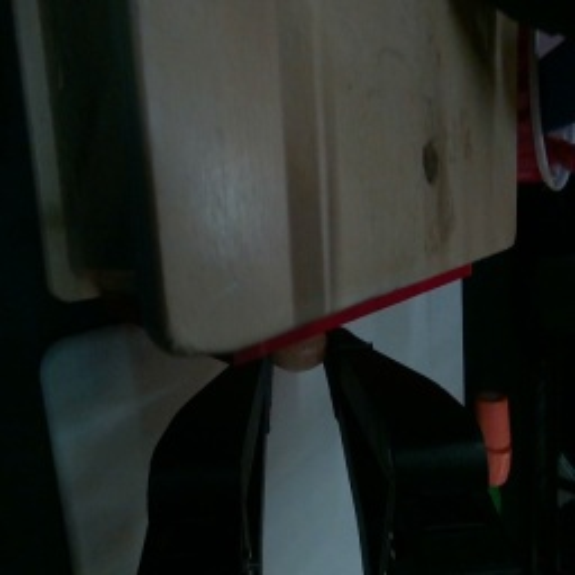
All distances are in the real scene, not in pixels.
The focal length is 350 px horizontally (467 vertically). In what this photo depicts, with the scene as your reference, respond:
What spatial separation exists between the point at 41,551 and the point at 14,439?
0.101 feet

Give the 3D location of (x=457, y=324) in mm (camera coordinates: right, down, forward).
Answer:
(151, 22, 316)

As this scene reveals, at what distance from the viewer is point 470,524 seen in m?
0.07

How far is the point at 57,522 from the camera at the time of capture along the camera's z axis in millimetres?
117

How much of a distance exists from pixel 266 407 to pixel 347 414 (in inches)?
1.07

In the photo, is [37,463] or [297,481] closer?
[37,463]

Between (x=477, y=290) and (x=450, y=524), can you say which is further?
(x=477, y=290)

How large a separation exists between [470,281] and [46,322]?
333mm

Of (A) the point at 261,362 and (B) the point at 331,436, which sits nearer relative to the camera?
(A) the point at 261,362

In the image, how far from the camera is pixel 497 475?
329 millimetres

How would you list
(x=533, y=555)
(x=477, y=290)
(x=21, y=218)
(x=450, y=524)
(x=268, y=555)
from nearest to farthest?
(x=450, y=524), (x=21, y=218), (x=268, y=555), (x=477, y=290), (x=533, y=555)

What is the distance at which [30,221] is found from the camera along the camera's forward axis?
10.7 centimetres

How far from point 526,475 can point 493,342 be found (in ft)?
0.75

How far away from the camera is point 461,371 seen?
1.070ft

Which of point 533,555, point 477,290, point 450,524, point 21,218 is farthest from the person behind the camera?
point 533,555

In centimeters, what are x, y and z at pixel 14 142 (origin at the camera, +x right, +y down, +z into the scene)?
(-8.2, -3.3, 10.3)

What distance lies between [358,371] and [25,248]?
0.342 ft

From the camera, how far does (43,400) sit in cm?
11.2

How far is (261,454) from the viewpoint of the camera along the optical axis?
11.3cm

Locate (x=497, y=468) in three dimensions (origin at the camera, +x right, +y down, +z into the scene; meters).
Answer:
(0.197, 0.125, 0.329)

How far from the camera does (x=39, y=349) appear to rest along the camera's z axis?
0.11 m

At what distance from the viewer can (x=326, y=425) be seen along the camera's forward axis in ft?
0.67
